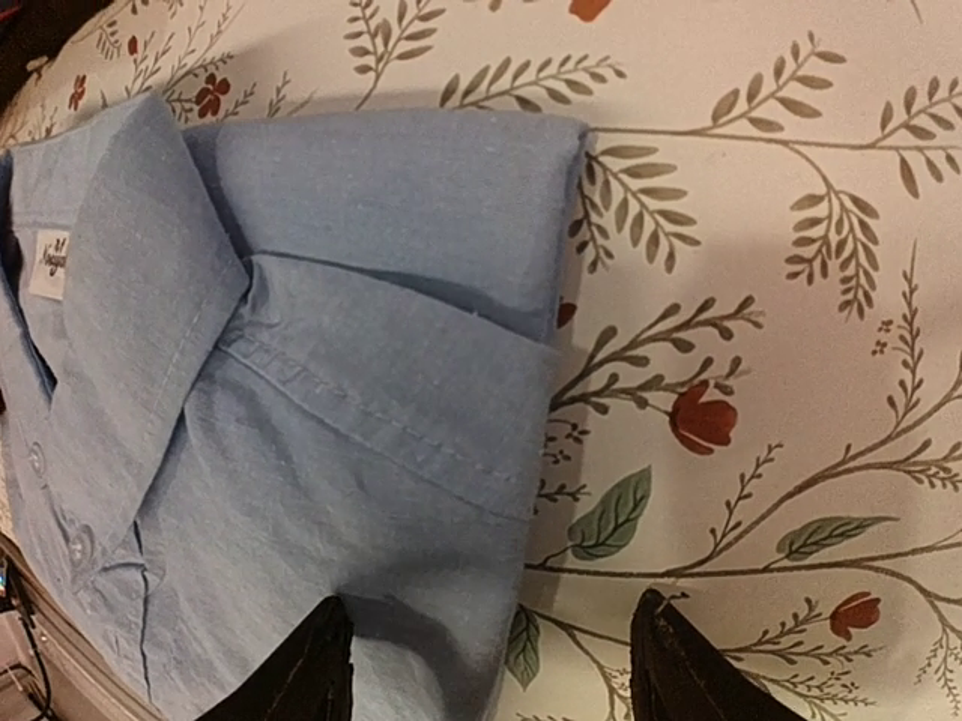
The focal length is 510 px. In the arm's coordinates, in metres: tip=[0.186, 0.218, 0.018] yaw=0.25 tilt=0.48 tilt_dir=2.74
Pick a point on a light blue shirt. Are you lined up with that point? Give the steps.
Light blue shirt: at (278, 391)
Spot straight below the gripper: (490, 619)
Gap right in the picture ≈ -0.040 m
Gap up in the picture ≈ 0.046 m
Picture right, in the arm's axes = (cos(yaw), sin(yaw)) = (cos(0.25), sin(0.25)) = (0.969, 0.247)
Picture up, in the arm's axes = (-sin(yaw), cos(yaw)) = (-0.247, 0.969)
Move = gap right * picture right + gap up * picture up = -0.040 * (0.969, 0.247) + 0.046 * (-0.247, 0.969) = (-0.050, 0.035) m
New position = tip + move = (0.186, 0.218) + (-0.050, 0.035) = (0.136, 0.253) m
Length of the move = sqrt((-0.050)^2 + 0.035^2) = 0.061 m
Lined up (within 0.02 m)? 0.061 >= 0.02, so no
